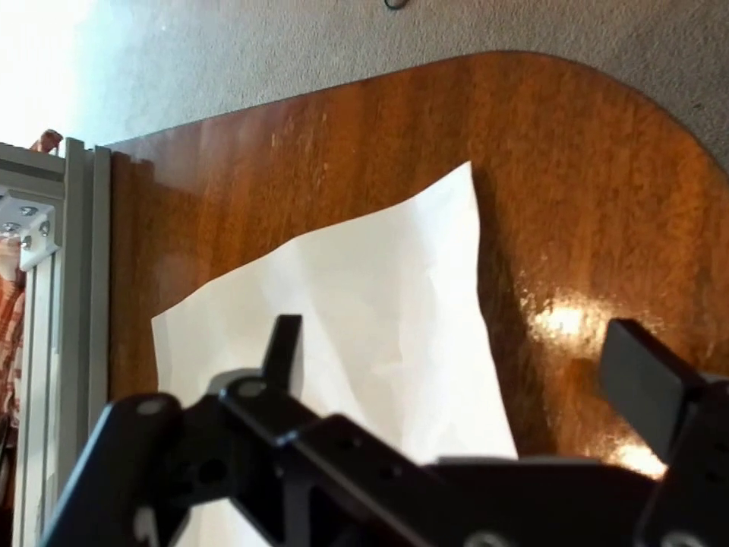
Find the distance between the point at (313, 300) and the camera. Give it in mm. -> Estimated at 293 millimeters.
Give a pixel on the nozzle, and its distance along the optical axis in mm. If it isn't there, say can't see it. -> can't see it
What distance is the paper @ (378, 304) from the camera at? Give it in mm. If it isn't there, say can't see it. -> About 268 millimeters.
